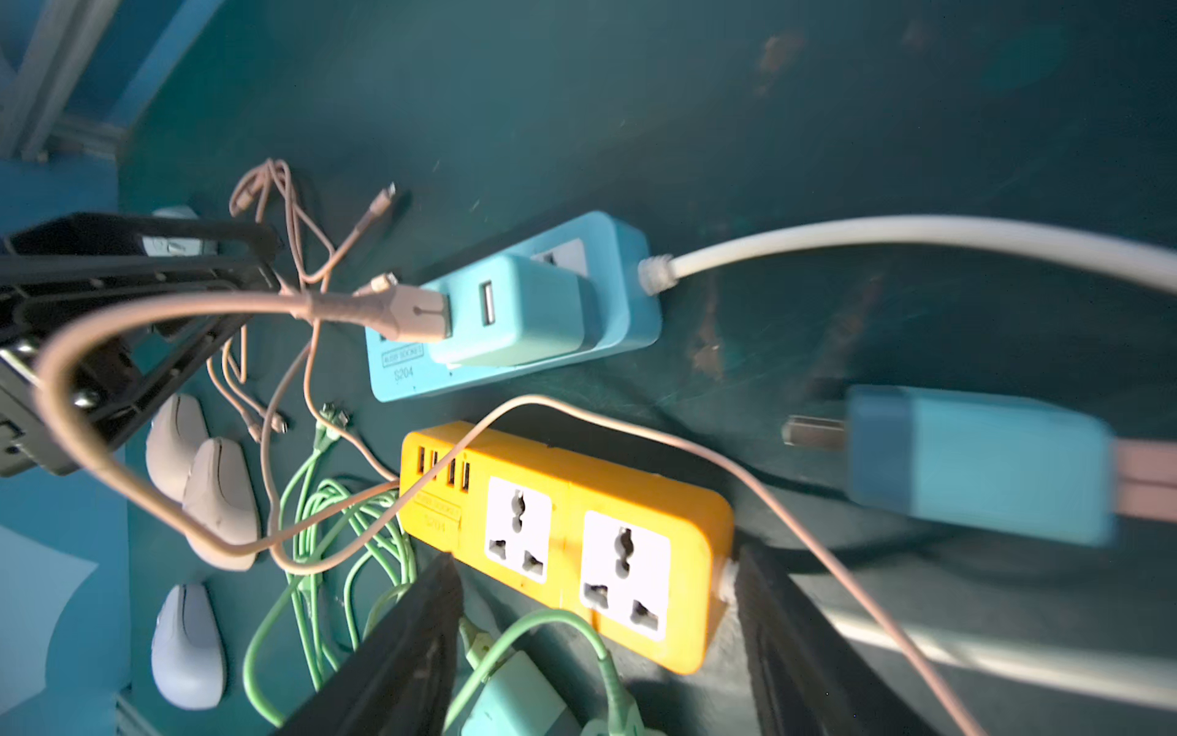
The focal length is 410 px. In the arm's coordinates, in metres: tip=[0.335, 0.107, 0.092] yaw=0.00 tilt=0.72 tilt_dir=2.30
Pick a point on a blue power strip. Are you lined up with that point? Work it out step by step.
Blue power strip: at (594, 246)
Spot straight below the gripper: (669, 512)
Gap right in the image ≈ -0.026 m
Gap up in the image ≈ 0.087 m
Image right, in the arm's axes = (cos(yaw), sin(yaw)) = (cos(0.00), sin(0.00)) = (1.000, 0.000)
Image up, in the arm's axes = (-sin(yaw), cos(yaw)) = (0.000, 1.000)
Move = gap right × image right + gap up × image up = -0.026 × (1.000, 0.000) + 0.087 × (0.000, 1.000) = (-0.026, 0.087) m
New position = tip + move = (0.335, 0.107) + (-0.026, 0.087) = (0.309, 0.194) m
Distance to move = √((-0.026)² + 0.087²) = 0.091 m
Lined up (within 0.02 m)? 0.091 ≥ 0.02, so no
